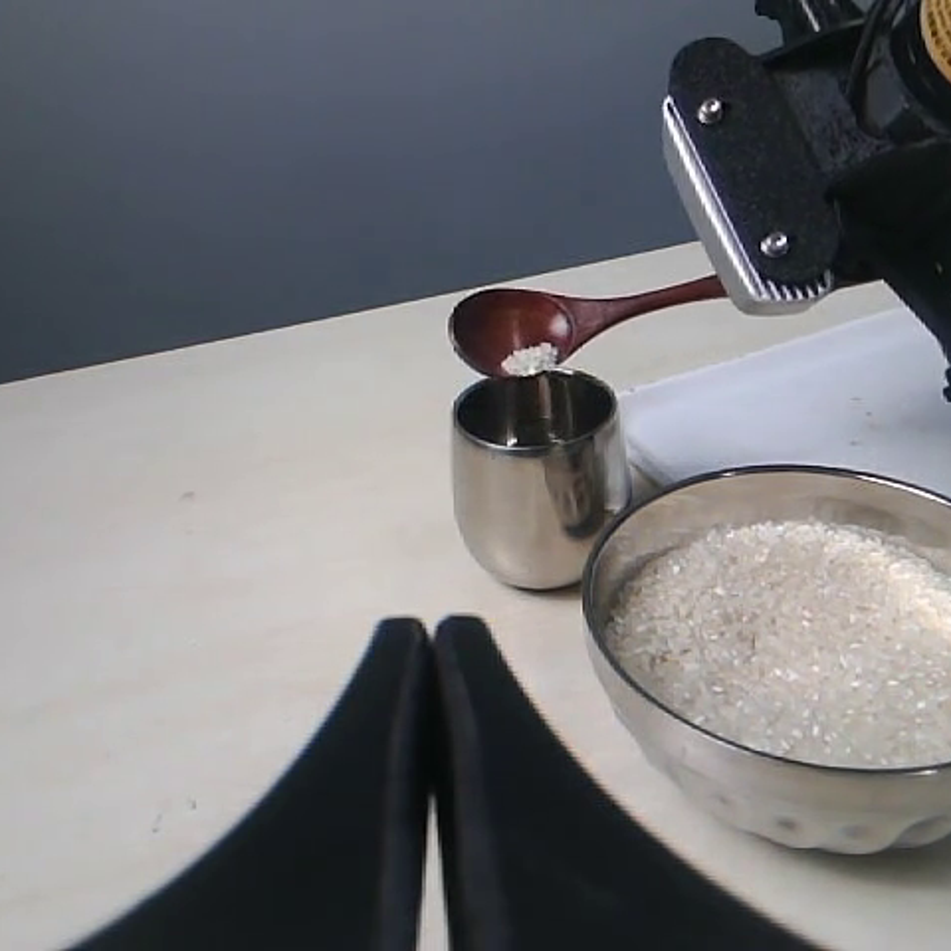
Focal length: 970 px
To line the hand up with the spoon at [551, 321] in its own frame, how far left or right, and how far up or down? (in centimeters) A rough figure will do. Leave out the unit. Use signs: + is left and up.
[-6, -4]
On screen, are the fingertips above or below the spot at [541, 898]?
above
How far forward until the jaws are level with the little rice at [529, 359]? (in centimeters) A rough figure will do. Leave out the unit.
32
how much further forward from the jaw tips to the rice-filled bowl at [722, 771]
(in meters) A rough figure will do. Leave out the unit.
0.12
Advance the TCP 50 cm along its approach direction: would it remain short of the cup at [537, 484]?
no
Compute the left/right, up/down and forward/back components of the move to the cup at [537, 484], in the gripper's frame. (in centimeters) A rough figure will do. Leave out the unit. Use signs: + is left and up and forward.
[-5, -9, 26]
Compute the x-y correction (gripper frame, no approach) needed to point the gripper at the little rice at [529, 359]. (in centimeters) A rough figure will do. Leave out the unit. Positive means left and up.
[-5, -5]
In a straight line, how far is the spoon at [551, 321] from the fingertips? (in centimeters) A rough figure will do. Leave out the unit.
35
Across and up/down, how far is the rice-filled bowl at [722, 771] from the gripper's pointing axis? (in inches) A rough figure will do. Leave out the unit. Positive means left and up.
[-3, -5]
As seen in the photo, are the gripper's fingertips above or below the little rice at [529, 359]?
below
